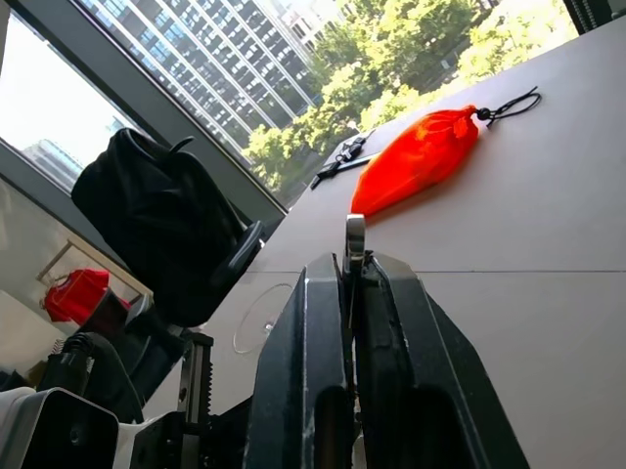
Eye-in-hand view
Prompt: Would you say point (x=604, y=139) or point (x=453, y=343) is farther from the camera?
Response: point (x=604, y=139)

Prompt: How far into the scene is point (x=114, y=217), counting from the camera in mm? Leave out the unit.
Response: 900

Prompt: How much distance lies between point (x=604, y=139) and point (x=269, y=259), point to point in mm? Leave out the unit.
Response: 518

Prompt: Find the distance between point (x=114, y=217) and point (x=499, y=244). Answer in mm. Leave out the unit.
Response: 827

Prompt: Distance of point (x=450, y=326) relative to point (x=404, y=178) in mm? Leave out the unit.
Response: 461

